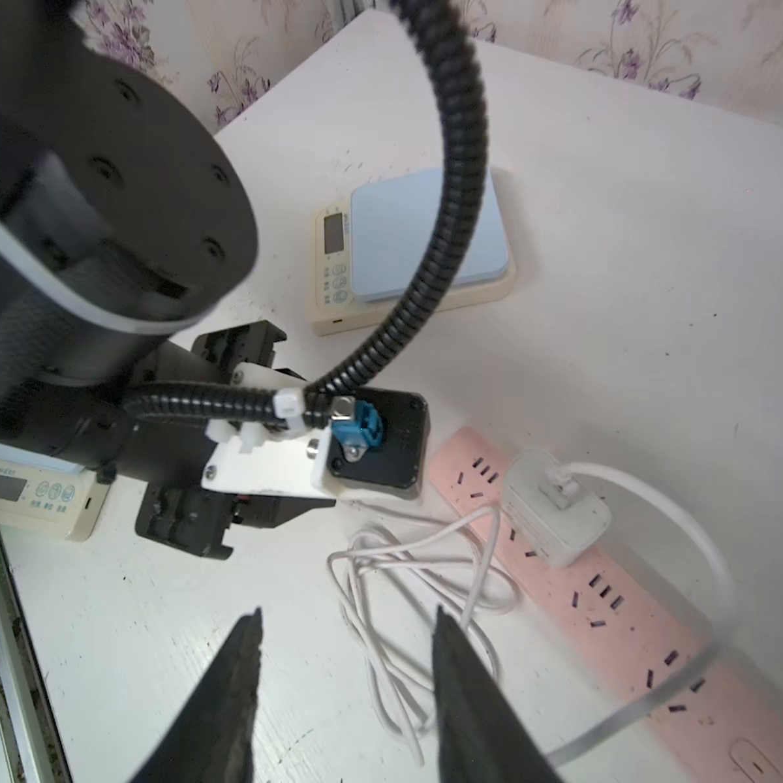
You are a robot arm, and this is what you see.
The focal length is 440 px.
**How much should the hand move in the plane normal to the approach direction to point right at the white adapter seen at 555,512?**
It's 97mm right and 49mm down in the gripper's frame.

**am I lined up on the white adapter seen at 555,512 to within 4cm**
nope

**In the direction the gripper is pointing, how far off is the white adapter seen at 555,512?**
Still 95mm.

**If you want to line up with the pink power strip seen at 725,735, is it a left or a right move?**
Right, as far as I can tell.

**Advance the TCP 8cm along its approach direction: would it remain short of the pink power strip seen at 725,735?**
nope

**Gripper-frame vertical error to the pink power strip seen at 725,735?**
It's 129mm down.

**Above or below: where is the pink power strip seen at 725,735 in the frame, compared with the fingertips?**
In the frame, the pink power strip seen at 725,735 is below the fingertips.

